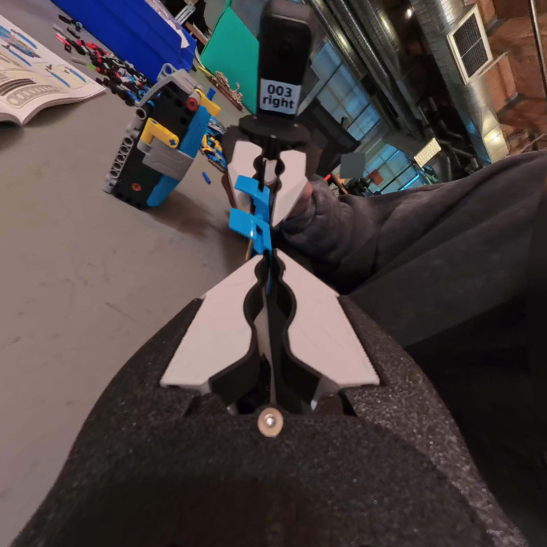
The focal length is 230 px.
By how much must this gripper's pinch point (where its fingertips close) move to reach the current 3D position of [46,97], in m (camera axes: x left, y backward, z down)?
(0.206, -0.055, -0.145)

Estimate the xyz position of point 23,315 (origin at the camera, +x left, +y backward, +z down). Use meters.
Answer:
(0.127, -0.116, 0.021)

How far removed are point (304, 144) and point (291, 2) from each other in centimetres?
9.8

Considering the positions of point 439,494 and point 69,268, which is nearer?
point 439,494

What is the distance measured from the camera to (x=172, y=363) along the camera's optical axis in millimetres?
68

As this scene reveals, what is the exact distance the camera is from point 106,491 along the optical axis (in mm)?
42

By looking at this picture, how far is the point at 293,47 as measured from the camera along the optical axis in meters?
0.19

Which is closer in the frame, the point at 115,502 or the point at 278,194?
the point at 115,502

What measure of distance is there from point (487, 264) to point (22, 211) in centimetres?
40.8

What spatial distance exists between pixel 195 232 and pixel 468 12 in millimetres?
4271

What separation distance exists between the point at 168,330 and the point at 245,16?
735.4 cm

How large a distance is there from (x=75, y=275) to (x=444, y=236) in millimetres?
382

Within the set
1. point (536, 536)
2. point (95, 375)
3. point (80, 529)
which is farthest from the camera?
point (536, 536)

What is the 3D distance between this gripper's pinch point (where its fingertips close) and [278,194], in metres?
0.05

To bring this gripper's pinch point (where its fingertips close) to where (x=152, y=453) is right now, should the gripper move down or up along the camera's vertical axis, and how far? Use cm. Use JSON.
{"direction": "down", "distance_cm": 5.1}

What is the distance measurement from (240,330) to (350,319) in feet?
0.13

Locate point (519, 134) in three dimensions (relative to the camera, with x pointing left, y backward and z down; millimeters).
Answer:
(-3966, -3695, -2241)

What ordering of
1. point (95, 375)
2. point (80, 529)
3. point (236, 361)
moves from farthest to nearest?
point (95, 375) > point (236, 361) > point (80, 529)

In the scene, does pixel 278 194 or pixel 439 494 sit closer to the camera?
pixel 439 494

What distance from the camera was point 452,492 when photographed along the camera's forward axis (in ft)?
0.14

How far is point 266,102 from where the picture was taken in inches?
9.24

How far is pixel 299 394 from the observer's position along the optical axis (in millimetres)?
76

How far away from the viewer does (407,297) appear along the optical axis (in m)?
0.30

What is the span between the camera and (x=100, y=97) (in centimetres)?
29.8

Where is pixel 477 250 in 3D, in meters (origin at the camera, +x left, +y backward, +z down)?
(-0.231, -0.260, -0.026)

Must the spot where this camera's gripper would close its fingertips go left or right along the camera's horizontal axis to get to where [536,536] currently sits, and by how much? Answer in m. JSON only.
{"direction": "right", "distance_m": 0.166}

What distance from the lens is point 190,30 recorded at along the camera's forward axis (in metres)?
2.14
